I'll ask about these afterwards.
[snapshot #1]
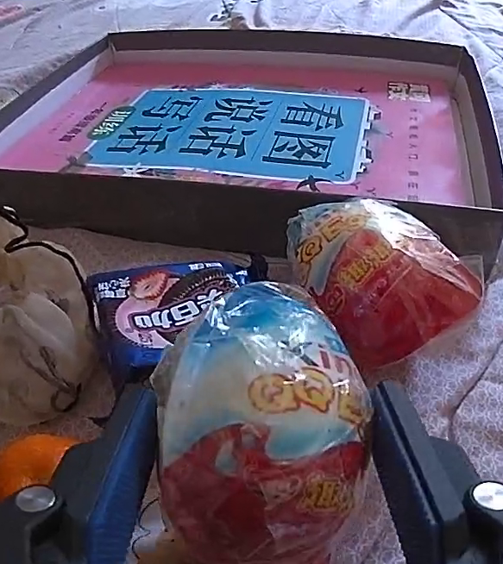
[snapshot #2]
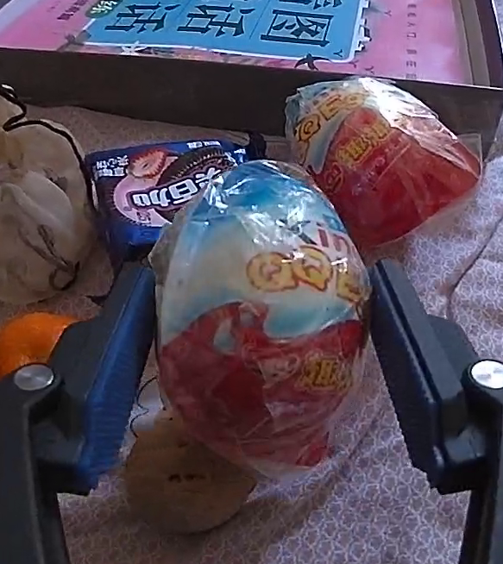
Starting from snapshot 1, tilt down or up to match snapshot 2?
down
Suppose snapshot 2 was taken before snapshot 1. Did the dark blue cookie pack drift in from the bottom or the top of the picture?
the top
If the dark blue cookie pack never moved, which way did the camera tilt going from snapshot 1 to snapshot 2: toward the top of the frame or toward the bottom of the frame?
toward the bottom of the frame
